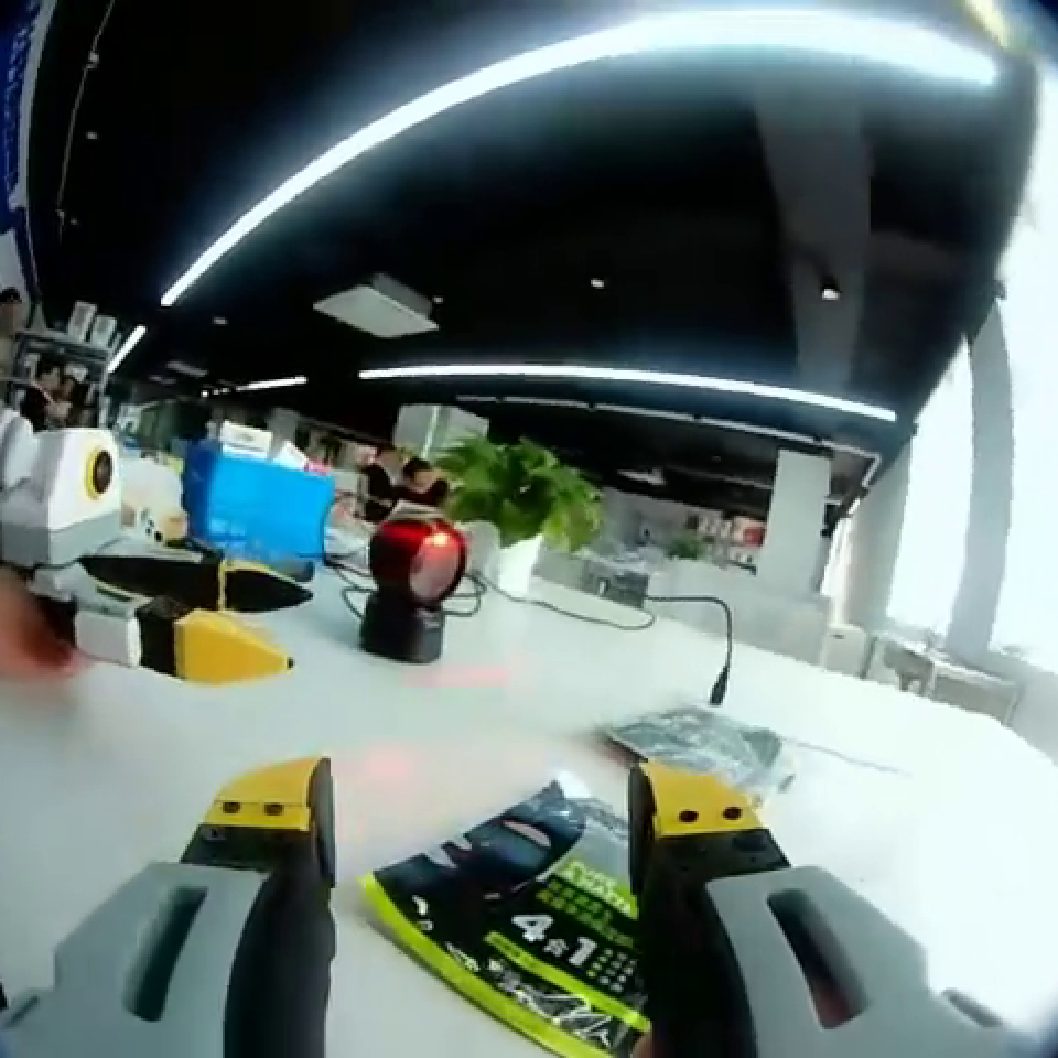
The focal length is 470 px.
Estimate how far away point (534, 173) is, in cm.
193.8
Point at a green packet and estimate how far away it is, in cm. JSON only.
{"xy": [519, 909], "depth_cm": 14.1}
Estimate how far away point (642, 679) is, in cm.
52.2
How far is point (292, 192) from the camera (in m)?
2.01
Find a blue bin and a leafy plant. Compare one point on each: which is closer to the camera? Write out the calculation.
Blue bin: at (254, 508), depth ≈ 59.8 cm
Leafy plant: at (512, 486), depth ≈ 86.7 cm
Depths: 59.8 < 86.7
Closer to the camera: blue bin
